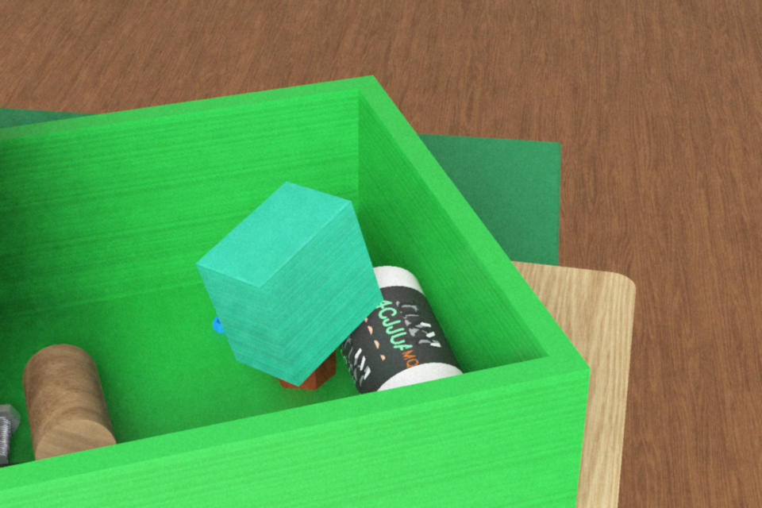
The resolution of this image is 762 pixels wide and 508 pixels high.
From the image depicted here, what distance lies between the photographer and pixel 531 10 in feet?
10.72

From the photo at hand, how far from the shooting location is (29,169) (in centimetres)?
83.8

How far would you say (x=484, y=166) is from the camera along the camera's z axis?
1.05 m

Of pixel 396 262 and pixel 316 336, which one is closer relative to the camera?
pixel 316 336

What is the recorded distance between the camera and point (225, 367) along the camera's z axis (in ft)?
2.77

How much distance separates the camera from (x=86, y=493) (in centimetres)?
60.1

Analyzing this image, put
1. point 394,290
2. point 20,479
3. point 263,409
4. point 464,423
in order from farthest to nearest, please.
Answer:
point 263,409
point 394,290
point 464,423
point 20,479

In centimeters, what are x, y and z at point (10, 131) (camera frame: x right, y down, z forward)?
(-20.5, -6.8, 83.1)

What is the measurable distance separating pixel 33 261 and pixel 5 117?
10.41 inches

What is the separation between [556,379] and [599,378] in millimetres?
198

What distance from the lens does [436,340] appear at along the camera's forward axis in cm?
74.0

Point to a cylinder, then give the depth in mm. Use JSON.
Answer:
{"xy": [65, 402], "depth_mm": 730}

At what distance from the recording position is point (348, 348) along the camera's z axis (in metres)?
0.75

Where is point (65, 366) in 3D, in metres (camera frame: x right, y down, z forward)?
(-0.160, 0.057, 0.763)

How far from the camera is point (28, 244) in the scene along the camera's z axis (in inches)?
33.95

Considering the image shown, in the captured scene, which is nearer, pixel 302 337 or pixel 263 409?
pixel 302 337

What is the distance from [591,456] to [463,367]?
0.08 metres

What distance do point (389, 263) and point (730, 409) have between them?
135.6cm
